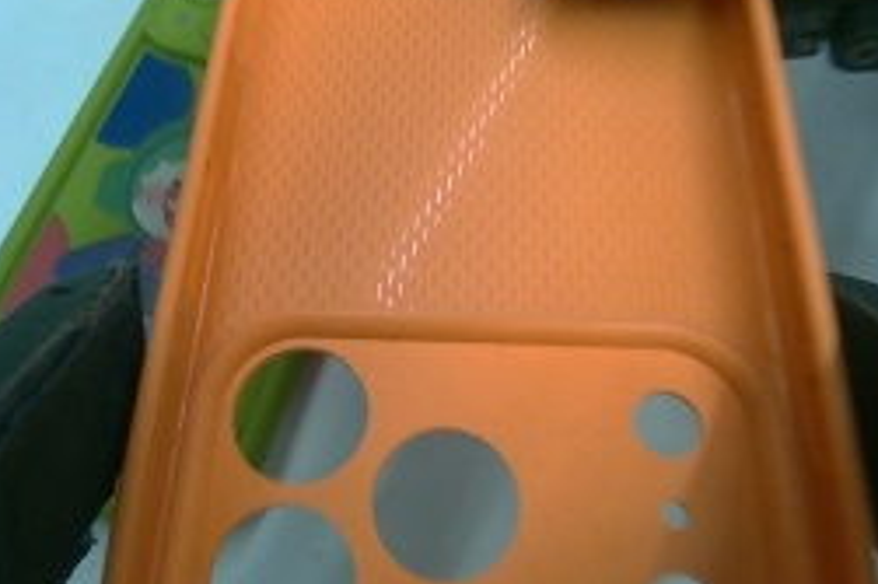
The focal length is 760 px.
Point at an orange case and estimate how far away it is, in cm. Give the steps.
Pixel: (498, 211)
Edge pixels: (173, 253), (816, 253)
Apparent size = 816 − 173 = 643 px
True size ≈ 7.0 cm
Depth = focal length × true size ÷ apparent size = 760 × 7.0 ÷ 643 = 8.3 cm
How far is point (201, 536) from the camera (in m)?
0.08
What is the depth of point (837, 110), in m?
0.21
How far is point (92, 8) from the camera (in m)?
0.22
